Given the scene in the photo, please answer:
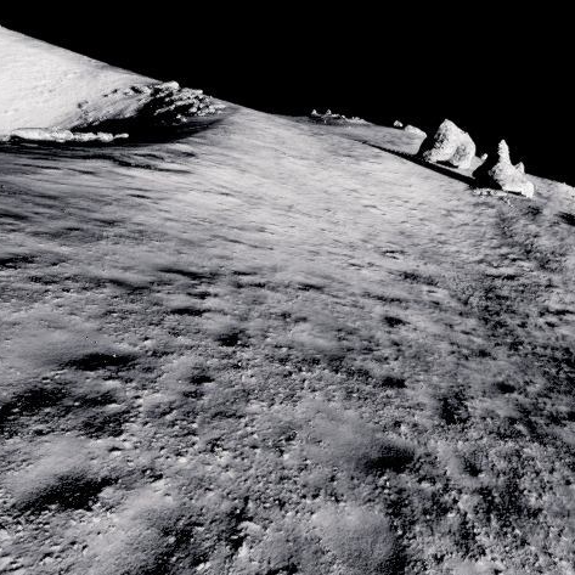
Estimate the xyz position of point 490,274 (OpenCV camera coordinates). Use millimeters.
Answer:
(13195, -977, 25776)

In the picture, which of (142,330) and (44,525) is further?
(142,330)

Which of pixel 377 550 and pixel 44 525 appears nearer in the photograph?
pixel 44 525

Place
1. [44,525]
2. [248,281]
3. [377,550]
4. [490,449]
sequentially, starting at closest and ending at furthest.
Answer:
1. [44,525]
2. [377,550]
3. [490,449]
4. [248,281]

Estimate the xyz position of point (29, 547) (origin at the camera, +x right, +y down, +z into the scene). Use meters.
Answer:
(-1.86, 1.86, 2.87)

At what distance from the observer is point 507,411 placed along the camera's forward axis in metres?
8.42

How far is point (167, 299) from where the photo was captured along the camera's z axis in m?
7.36

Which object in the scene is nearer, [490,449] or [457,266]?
[490,449]

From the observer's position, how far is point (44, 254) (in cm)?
724

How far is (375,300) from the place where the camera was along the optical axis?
42.2 ft

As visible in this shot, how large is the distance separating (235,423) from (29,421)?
86.3 inches

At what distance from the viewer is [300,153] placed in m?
38.2

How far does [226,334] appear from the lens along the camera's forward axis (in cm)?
694

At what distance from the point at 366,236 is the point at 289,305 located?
15.6 m

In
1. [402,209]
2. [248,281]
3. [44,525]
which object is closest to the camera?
[44,525]

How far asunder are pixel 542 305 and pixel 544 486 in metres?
19.6

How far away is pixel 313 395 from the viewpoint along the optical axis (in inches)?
241

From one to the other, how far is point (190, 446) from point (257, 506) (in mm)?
932

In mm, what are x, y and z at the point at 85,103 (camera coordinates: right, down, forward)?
(-30337, -27723, 55773)

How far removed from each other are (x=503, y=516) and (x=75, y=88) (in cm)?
7363

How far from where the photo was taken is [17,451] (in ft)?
11.5

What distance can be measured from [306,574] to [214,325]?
4.30 m

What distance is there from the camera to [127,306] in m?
6.56
